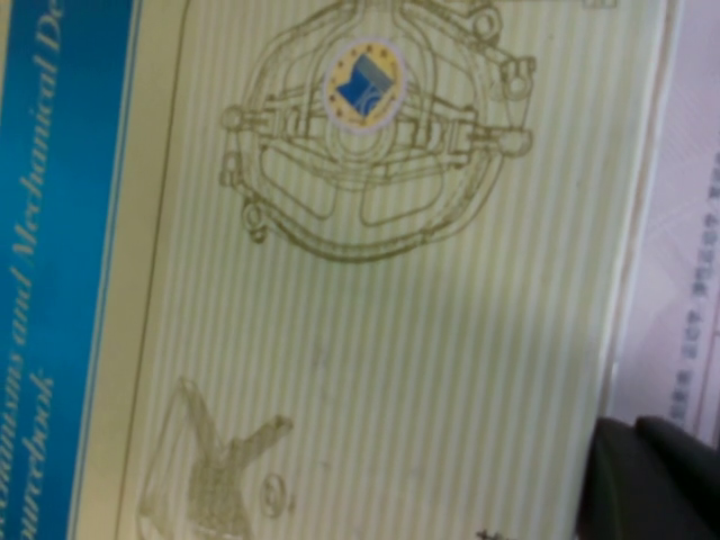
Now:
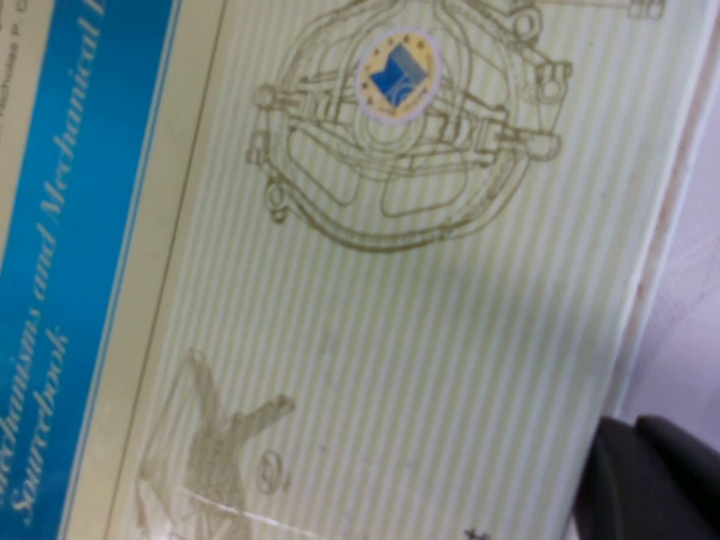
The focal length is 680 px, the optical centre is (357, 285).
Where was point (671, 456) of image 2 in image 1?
on the gripper
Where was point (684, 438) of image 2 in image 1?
on the gripper
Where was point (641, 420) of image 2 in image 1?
on the gripper
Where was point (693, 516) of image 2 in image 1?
on the gripper
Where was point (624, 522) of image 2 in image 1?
on the gripper
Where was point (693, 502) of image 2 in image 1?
on the gripper
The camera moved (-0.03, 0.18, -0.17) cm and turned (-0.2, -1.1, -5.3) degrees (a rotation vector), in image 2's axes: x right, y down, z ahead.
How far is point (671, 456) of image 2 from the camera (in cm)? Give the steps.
Match in image 1: it moves with the camera, so can't triangulate
Depth ≈ 9.9 cm
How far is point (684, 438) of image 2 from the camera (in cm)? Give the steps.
Match in image 1: it moves with the camera, so can't triangulate
Depth ≈ 10.6 cm
